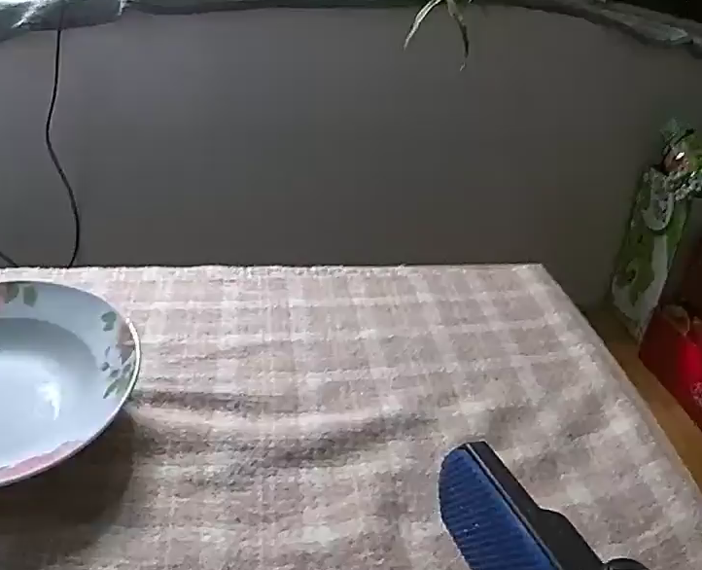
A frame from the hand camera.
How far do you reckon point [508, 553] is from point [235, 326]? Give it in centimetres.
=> approx 31.5 centimetres
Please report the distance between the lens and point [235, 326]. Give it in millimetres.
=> Approximately 386 millimetres.
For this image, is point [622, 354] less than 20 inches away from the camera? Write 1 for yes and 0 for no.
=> 0
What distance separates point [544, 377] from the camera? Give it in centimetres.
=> 37.1 centimetres.
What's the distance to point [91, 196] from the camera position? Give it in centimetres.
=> Estimated at 67.2 centimetres.
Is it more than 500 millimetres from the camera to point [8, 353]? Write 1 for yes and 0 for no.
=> 0
